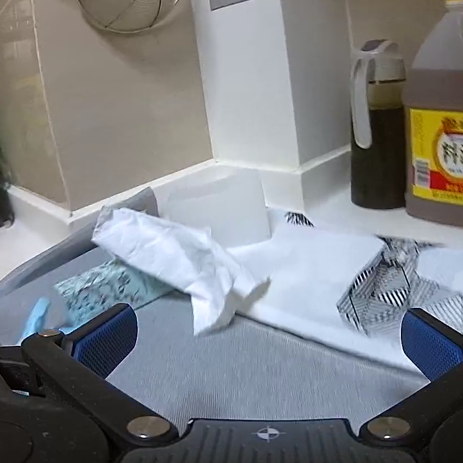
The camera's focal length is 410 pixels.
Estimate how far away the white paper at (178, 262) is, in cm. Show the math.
Physical size: about 12.3 cm
Edge pixels: (118, 208), (235, 312)
Size in the image = sqrt((235 - 118)^2 + (312 - 208)^2) = 157 px
Depth = focal length * physical size / size in the image = 410 * 12.3 / 157 = 32.1 cm
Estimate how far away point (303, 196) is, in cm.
48.5
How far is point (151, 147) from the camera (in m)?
0.490
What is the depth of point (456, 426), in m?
0.053
